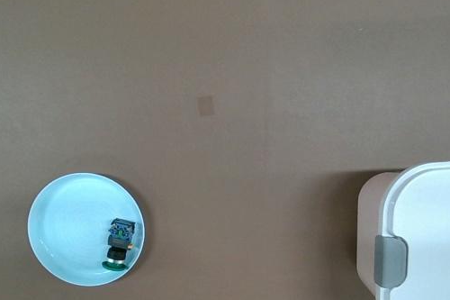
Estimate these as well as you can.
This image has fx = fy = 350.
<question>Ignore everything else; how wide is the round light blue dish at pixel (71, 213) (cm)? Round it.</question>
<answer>18 cm</answer>
